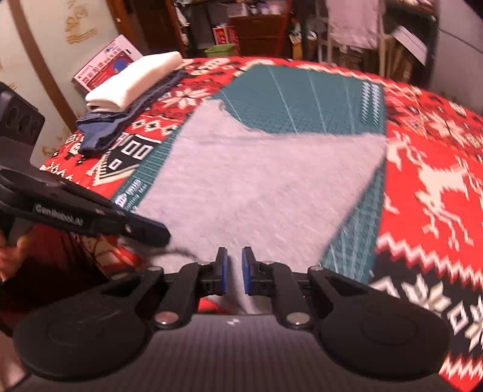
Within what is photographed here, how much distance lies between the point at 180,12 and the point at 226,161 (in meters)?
2.186

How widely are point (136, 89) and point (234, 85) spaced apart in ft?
0.642

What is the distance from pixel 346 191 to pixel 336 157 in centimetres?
4.5

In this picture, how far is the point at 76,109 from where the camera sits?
1.279 meters

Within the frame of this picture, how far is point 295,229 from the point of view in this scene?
17.3 centimetres

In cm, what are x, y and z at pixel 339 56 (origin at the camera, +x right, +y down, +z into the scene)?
(84.5, -111.3, 136.3)

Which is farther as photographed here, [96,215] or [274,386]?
[96,215]

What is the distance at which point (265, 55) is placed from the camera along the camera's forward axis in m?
1.644

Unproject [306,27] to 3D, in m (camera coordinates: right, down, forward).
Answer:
(0.532, -1.248, 1.216)

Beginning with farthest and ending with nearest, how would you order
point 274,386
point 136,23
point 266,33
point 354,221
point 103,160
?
point 136,23, point 266,33, point 103,160, point 354,221, point 274,386

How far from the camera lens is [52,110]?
3.616 feet

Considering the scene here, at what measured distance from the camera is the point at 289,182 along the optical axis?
0.200 metres

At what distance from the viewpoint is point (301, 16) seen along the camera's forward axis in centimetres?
116.8

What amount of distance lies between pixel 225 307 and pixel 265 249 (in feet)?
0.176

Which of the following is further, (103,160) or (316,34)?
(316,34)

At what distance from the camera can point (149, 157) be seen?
0.987 ft

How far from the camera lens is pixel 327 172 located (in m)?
0.199
